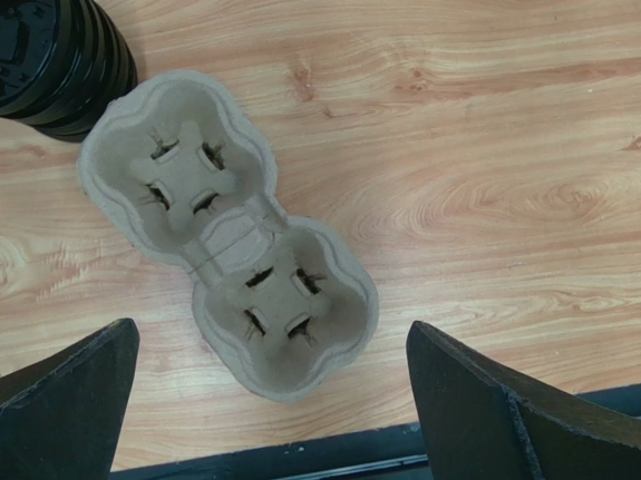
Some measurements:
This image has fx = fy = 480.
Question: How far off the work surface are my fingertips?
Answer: Around 9.2 inches.

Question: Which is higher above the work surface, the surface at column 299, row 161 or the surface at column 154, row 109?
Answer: The surface at column 154, row 109.

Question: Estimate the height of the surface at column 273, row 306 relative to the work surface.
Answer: Around 1.8 inches.

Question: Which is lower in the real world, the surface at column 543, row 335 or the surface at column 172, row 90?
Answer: The surface at column 543, row 335.

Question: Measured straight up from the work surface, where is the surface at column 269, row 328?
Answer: Around 1.8 inches.

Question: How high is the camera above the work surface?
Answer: Around 15.0 inches.

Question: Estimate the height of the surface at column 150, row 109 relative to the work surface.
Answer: Around 3.3 inches.

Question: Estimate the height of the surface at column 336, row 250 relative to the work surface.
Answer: Around 3.3 inches.

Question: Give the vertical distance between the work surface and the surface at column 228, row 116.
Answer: Around 3.3 inches.

